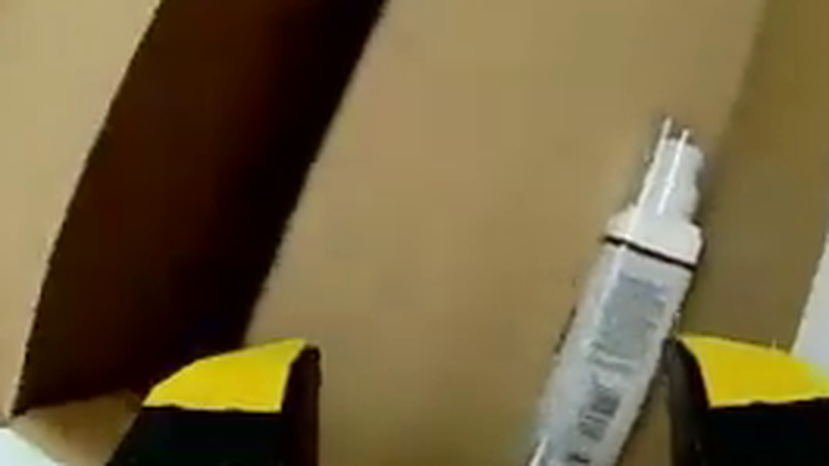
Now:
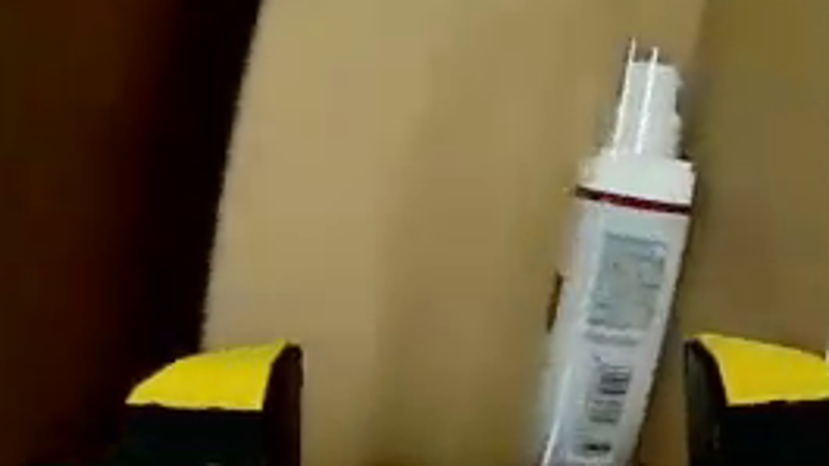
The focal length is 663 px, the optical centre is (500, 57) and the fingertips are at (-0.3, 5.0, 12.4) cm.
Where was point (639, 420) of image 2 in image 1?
[622, 441]
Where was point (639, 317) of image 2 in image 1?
[636, 350]
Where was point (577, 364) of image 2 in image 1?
[576, 382]
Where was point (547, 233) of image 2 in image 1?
[572, 270]
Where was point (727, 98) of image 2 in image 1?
[738, 180]
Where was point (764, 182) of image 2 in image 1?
[757, 241]
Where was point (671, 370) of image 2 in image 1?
[657, 397]
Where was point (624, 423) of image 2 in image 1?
[607, 441]
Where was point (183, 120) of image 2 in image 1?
[284, 121]
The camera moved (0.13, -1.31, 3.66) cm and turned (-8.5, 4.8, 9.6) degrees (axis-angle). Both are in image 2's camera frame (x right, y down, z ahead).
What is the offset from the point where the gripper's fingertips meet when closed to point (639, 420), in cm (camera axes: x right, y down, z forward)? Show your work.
Same point in image 1: (622, 441)
Lens distortion: large, but it mostly cancels out here
With the camera's turn undone = (622, 441) rotated by (8.5, -4.8, -9.6) degrees = (608, 297)
Parallax in y = 297 - 420 = -123 px
Pixels from centre = 297 - 57 = 240 px
Depth = (focal length × move down - pixels from centre × move ahead) / parallax = (663 × (-1.31) - 240 × 3.66) / (-123) = (-868.53 - 878.4) / (-123) = -1746.93 / (-123) = 14.2 cm
Right of the camera ≈ 3.4 cm
Down from the camera ≈ 8.9 cm
From the fingertips = (right, down, depth) - fingertips = (3.4, 8.9, 14.2) - (-0.3, 5.0, 12.4) = (3.7, 3.9, 1.8) cm
Would closing now pinch that exact spot? no
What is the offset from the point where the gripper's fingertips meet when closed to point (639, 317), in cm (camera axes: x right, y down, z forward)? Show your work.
Same point in image 1: (636, 350)
Lens distortion: large, but it mostly cancels out here
With the camera's turn undone = (636, 350) rotated by (8.5, -4.8, -9.6) degrees = (610, 216)
Parallax in y = 216 - 317 = -101 px
Pixels from centre = 216 - 57 = 159 px
Depth = (focal length × move down - pixels from centre × move ahead) / parallax = (663 × (-1.31) - 159 × 3.66) / (-101) = (-868.53 - 581.94) / (-101) = -1450.47 / (-101) = 14.4 cm
Right of the camera ≈ 3.3 cm
Down from the camera ≈ 6.1 cm
From the fingertips = (right, down, depth) - fingertips = (3.3, 6.1, 14.4) - (-0.3, 5.0, 12.4) = (3.6, 1.1, 2.0) cm
Would closing now pinch that exact spot? no
